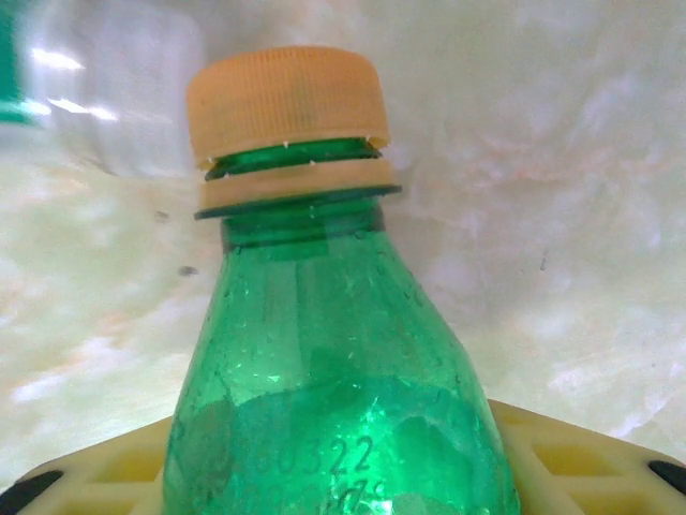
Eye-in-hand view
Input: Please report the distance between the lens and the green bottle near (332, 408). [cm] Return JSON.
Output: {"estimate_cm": 5.5}
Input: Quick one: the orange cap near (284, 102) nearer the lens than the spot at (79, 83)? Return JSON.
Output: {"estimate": true}
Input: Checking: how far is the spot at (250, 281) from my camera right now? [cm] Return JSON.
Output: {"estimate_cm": 6.5}
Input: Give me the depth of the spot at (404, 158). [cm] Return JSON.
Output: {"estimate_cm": 12.9}
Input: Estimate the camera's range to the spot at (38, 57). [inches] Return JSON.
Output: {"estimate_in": 3.2}
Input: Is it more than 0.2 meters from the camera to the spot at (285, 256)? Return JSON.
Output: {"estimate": false}
